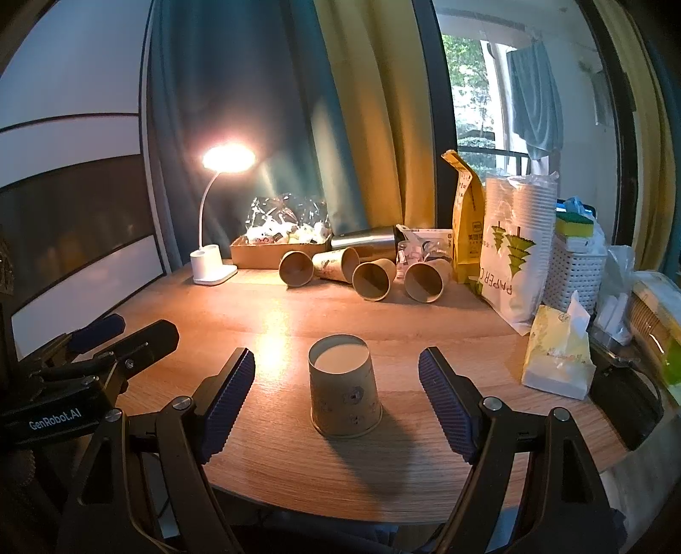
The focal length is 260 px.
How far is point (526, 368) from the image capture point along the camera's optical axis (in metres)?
0.22

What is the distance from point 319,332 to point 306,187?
0.45m

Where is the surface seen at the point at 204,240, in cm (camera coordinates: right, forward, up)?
(-39.7, 71.0, 11.7)

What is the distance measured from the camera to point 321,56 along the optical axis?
16.40 inches

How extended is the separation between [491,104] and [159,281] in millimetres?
3426

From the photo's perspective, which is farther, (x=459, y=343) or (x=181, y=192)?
(x=181, y=192)

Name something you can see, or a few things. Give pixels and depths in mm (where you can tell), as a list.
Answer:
- lit desk lamp (213,264): 611 mm
- cardboard tray (273,252): 619 mm
- wooden tabletop (277,315): 442 mm
- tissue pack (557,354)

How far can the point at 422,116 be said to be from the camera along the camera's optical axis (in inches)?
18.82

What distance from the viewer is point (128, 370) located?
91 millimetres

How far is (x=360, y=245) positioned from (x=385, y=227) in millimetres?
79

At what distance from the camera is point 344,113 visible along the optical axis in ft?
1.61

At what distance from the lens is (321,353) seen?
8.66 inches

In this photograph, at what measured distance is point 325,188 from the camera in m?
0.63

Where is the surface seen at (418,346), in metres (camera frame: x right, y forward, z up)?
(0.111, 0.334, -0.090)

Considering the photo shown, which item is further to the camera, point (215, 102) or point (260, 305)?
point (215, 102)

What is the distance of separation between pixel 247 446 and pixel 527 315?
40.9 cm

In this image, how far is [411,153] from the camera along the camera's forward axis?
0.52 metres

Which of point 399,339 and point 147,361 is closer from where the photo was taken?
point 147,361
